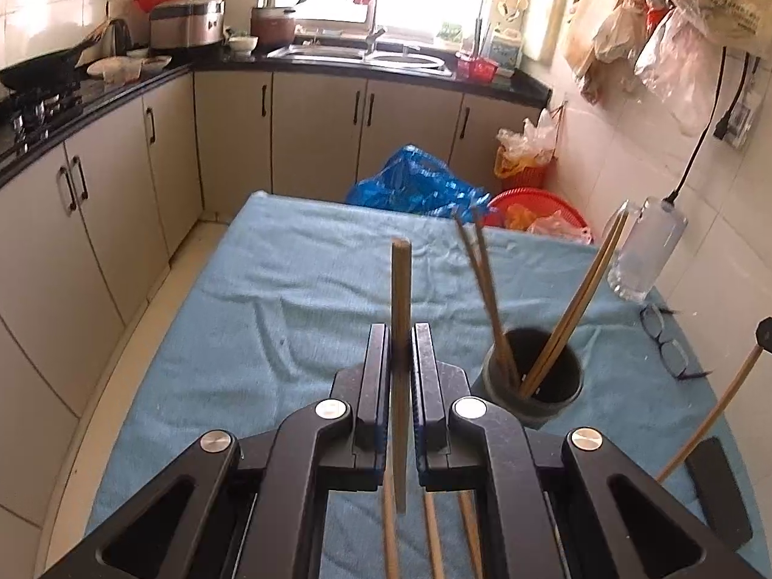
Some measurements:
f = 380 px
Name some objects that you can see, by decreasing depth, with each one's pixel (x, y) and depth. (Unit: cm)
- brown cooking pot: [274, 27], 145.0 cm
- white plastic bag: [535, 146], 118.6 cm
- red plastic basket: [541, 202], 99.6 cm
- blue plastic bag: [413, 180], 93.8 cm
- white plastic bag: [678, 64], 53.0 cm
- eyeglasses: [675, 359], 41.1 cm

